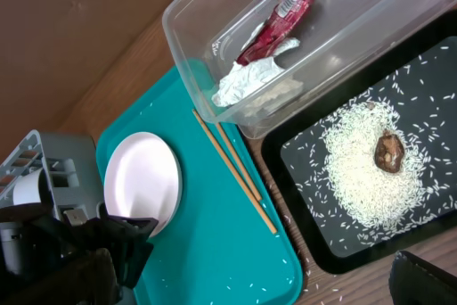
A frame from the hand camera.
Gripper fingertips — closer to the teal tray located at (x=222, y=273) or the thin wooden chopstick located at (x=264, y=213)? Answer in a sentence.
Measured against the teal tray and the thin wooden chopstick located at (x=264, y=213), the gripper tips sit closer to the thin wooden chopstick.
